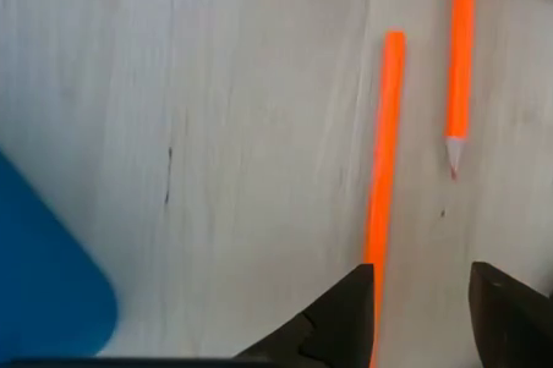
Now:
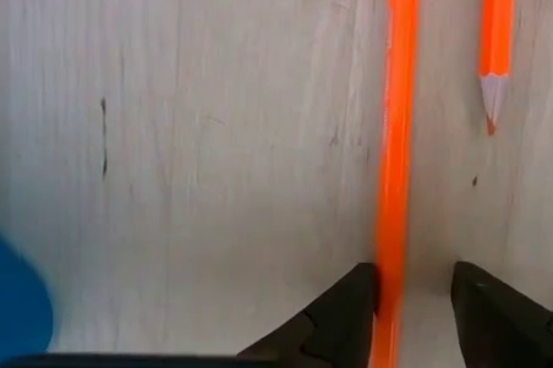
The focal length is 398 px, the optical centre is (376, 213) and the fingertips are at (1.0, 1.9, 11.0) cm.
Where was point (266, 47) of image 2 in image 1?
[292, 114]
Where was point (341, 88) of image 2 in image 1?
[346, 144]
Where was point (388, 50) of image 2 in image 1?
[378, 117]
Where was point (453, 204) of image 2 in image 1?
[426, 230]
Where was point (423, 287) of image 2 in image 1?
[399, 299]
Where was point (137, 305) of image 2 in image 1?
[182, 308]
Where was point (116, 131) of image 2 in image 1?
[178, 171]
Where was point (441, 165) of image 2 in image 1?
[416, 201]
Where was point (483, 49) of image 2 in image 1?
[448, 120]
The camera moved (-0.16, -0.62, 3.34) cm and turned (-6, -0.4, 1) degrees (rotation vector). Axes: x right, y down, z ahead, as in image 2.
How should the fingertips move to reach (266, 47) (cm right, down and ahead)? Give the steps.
Match in image 1: (292, 114)
Lens distortion: small
With the camera's turn undone = (292, 114) rotated by (6, 0.4, -1) degrees = (290, 70)
Parallax in x = 290 - 266 = 24 px
Pixels from centre = 290 - 376 = -86 px
Depth = (focal length * move right - pixels from centre * move ahead) / parallax = (398 * (-0.16) - (-86) * 3.34) / 24 = (-63.68 - (-287.24)) / 24 = 223.56 / 24 = 9.3 cm
Right of the camera = (x - centre x) * depth / focal length = (266 - 376) * 9.3 / 398 = -2.6 cm
Down from the camera = (y - centre y) * depth / focal length = (47 - 213) * 9.3 / 398 = -3.9 cm
Offset = (right, down, depth) - fingertips = (-2.6, -3.9, 9.3) - (1.0, 1.9, 11.0) = (-3.6, -5.8, -1.7) cm
If I closed now, would that point be between the fingertips? no
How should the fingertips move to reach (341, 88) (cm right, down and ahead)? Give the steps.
Match in image 1: (346, 144)
Lens distortion: small
With the camera's turn undone = (346, 144) rotated by (6, 0.4, -1) degrees = (347, 101)
Parallax in y = 101 - 88 = 13 px
Pixels from centre = 101 - 213 = -112 px
Depth = (focal length * move down - pixels from centre * move ahead) / parallax = (398 * (-0.62) - (-112) * 3.34) / 13 = (-246.76 - (-374.08)) / 13 = 127.32 / 13 = 9.8 cm
Right of the camera = (x - centre x) * depth / focal length = (341 - 376) * 9.8 / 398 = -0.9 cm
Down from the camera = (y - centre y) * depth / focal length = (88 - 213) * 9.8 / 398 = -3.1 cm
Offset = (right, down, depth) - fingertips = (-0.9, -3.1, 9.8) - (1.0, 1.9, 11.0) = (-1.9, -5.0, -1.2) cm
If I closed now, would that point be between the fingertips? no
